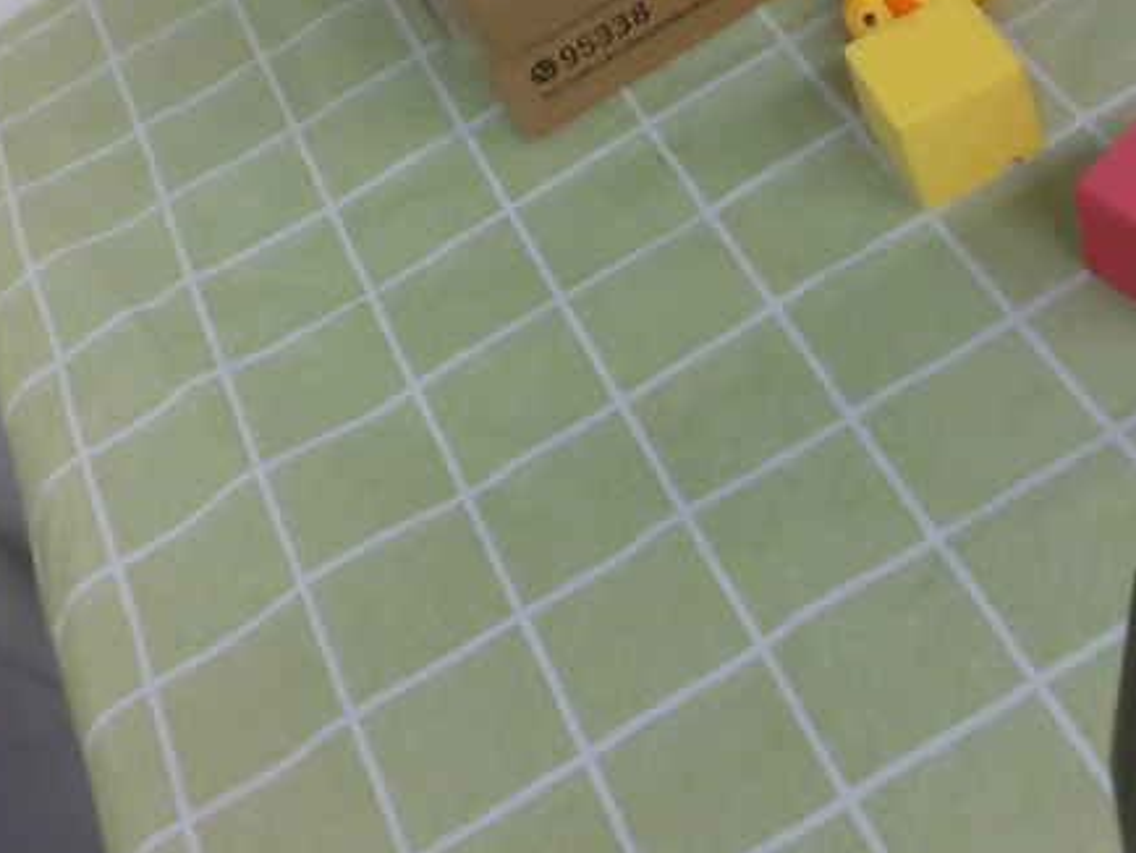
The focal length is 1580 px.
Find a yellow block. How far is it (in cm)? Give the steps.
Position in the image: (940, 79)
Edge pixels: (907, 15), (989, 179)
Size in pixels = sqrt((989 - 907)**2 + (179 - 15)**2) = 183 px
Physical size ~ 5.0 cm
Depth = focal length * physical size / size in pixels = 1580 * 5.0 / 183 = 43.2 cm
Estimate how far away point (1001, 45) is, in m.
0.415
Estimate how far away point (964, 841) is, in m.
0.348
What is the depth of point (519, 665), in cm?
40.2
